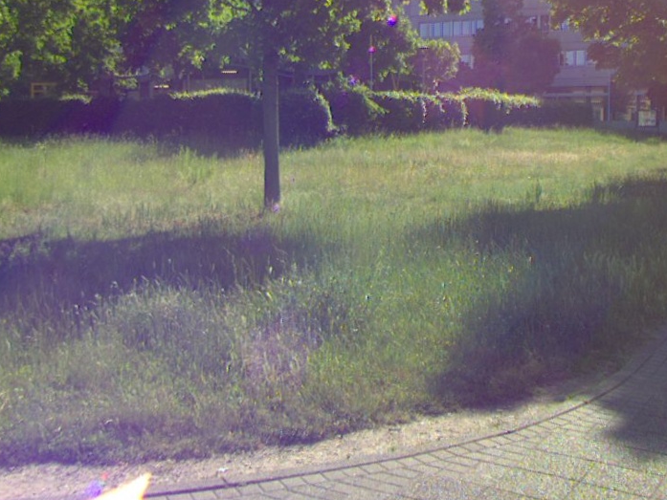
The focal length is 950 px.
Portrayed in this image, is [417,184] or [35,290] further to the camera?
[417,184]

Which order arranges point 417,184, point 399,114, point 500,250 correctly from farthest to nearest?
point 399,114 > point 417,184 > point 500,250

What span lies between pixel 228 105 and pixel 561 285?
3143cm

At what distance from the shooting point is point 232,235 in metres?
10.3

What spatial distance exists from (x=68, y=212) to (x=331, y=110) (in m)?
26.5

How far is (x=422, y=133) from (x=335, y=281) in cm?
3604

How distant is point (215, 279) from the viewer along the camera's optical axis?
752 cm

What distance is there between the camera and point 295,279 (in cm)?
684

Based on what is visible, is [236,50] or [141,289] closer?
[141,289]

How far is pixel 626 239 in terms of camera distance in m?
9.15

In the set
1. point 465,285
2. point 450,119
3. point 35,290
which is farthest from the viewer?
point 450,119

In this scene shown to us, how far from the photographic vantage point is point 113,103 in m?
41.0

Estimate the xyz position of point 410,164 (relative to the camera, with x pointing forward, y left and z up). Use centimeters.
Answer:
(2601, -208, 227)

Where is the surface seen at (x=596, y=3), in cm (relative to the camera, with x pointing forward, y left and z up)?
(1940, -545, 492)

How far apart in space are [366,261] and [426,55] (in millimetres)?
44952

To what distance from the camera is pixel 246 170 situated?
23.0m

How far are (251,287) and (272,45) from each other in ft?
25.9

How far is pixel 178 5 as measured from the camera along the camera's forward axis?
14.9 metres

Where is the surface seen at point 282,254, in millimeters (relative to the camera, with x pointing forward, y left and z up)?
(8484, 454, -37)

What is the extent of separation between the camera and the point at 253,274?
7695 mm

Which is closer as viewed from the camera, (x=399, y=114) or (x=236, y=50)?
(x=236, y=50)

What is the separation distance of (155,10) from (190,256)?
7654mm

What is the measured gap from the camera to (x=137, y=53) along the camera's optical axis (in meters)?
43.1
